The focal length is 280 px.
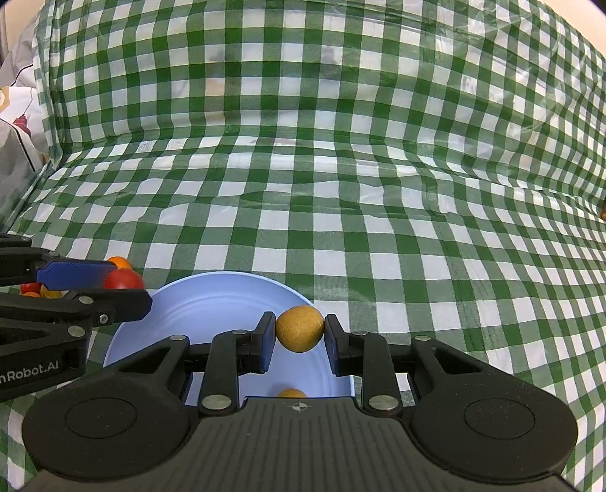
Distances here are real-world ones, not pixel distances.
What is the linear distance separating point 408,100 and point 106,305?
49.0 cm

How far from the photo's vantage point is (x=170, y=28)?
306 millimetres

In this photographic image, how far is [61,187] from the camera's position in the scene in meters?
0.34

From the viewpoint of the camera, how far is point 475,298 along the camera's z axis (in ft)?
0.90

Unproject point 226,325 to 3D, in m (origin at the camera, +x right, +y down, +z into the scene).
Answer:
(-0.065, 0.063, 0.239)

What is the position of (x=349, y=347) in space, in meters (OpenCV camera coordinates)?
(0.018, 0.035, 0.101)

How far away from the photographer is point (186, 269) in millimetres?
278

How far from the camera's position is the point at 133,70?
349 millimetres

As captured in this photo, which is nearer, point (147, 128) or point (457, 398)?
point (457, 398)

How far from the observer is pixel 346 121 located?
43.7cm

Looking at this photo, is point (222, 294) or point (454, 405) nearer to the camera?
point (454, 405)

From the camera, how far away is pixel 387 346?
0.09 metres

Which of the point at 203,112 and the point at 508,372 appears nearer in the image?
the point at 508,372

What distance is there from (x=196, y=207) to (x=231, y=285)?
0.14 meters

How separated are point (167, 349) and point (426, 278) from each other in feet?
0.91

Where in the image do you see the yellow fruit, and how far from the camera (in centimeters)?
(300, 328), 13.1 centimeters

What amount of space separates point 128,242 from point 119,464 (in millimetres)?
318

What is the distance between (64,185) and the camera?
0.35m
